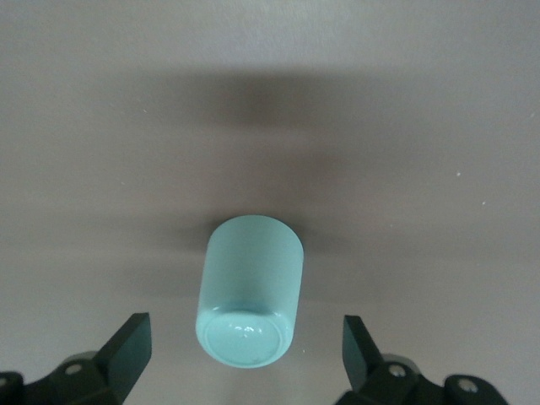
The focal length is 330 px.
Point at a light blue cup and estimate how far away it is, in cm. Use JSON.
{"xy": [251, 274], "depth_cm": 19.1}
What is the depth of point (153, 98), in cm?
20.8
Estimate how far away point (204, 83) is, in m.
0.204
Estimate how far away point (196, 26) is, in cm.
19.0
